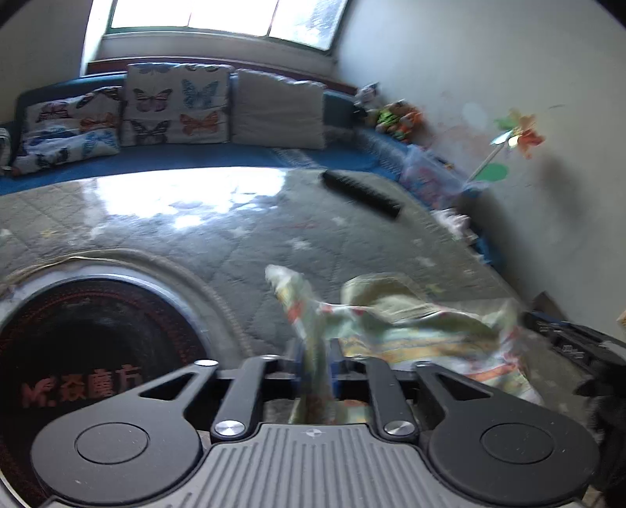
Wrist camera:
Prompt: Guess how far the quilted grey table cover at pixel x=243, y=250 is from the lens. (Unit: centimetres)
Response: The quilted grey table cover at pixel x=243, y=250 sits about 32.1 centimetres away.

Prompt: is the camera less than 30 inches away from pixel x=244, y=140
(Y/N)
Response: N

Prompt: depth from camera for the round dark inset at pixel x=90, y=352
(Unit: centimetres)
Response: Roughly 17.7 centimetres from the viewpoint.

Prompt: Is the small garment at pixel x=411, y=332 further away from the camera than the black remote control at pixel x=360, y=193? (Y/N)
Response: N

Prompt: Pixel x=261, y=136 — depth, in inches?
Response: The depth is 61.5 inches.

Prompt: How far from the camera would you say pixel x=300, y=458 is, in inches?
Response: I'd estimate 2.0 inches.

